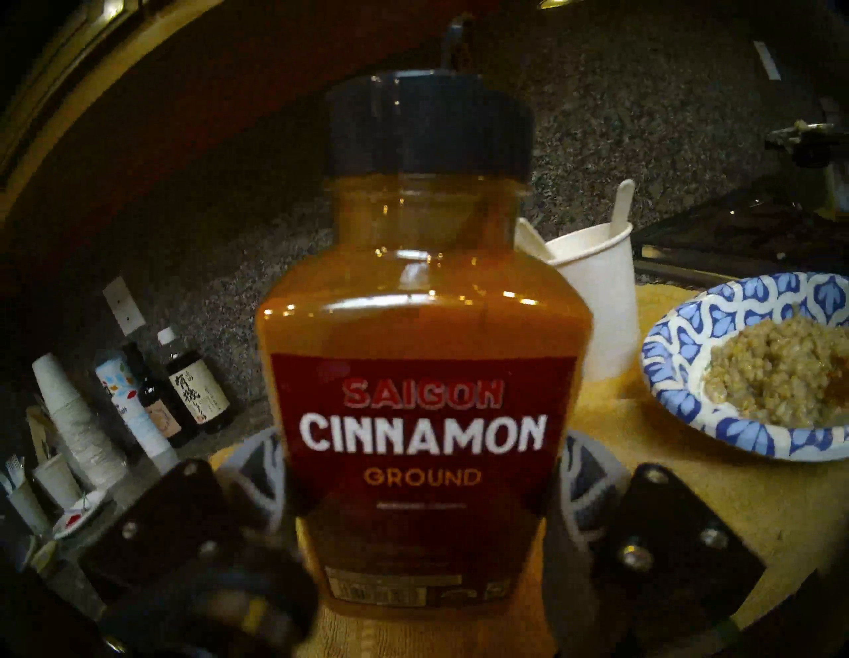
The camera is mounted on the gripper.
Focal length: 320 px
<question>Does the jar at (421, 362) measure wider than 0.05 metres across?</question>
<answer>Yes</answer>
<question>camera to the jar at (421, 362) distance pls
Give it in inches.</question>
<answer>2.7 inches</answer>
